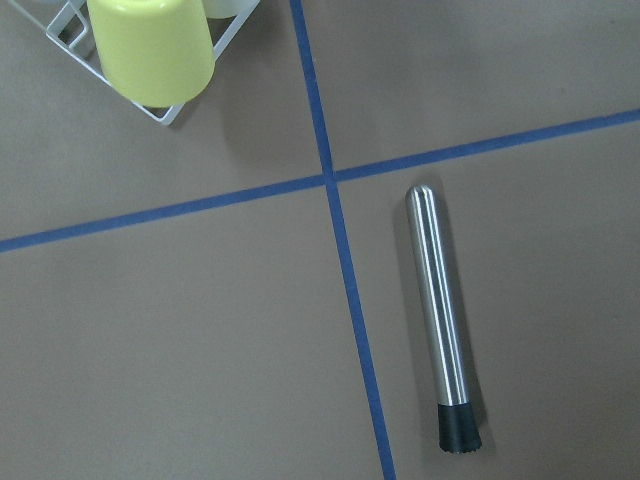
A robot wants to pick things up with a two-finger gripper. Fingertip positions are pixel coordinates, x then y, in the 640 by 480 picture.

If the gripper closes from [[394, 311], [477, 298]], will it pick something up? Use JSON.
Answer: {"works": true}

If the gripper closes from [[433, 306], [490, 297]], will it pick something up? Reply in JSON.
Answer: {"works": false, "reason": "finger_hits_object"}

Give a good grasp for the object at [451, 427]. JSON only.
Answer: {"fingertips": [[409, 317], [466, 310]]}

